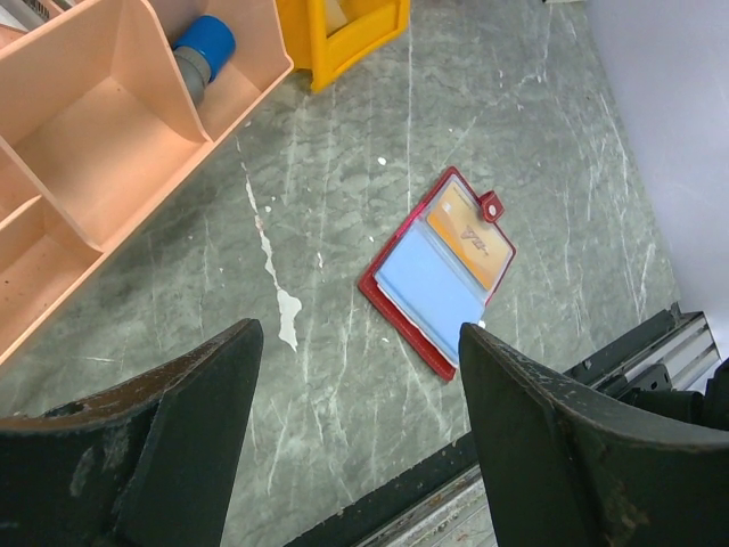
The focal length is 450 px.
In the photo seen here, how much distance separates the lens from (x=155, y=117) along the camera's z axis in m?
0.233

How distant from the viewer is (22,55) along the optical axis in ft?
0.506

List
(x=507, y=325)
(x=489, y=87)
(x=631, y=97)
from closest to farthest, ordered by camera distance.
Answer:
(x=507, y=325) < (x=489, y=87) < (x=631, y=97)

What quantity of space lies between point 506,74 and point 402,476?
42.5 centimetres

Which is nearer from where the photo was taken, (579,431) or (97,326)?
(579,431)

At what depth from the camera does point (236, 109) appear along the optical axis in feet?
0.947

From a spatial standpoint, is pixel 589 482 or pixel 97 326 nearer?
pixel 589 482

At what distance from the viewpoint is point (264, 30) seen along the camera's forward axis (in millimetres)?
263

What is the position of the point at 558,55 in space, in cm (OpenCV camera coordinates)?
(25.4, -28.7, 57.4)

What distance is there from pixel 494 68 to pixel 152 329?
0.434 m

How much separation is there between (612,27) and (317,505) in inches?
30.09

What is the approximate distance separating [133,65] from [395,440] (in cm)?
26.8

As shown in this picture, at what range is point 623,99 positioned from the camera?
0.663 m

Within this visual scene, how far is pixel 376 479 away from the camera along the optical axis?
29.0 centimetres

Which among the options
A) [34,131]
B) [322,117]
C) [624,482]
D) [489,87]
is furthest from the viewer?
[489,87]

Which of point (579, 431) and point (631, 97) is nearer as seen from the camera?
point (579, 431)

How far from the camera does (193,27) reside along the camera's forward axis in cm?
25.9

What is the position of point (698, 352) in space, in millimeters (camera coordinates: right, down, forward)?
(466, 106, 612)

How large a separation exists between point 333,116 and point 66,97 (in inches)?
7.13

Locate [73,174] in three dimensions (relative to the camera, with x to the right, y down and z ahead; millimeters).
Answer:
(-135, -47, 206)

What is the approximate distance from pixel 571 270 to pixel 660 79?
1.227 ft

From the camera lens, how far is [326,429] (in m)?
0.279

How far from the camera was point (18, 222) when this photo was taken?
16.6cm
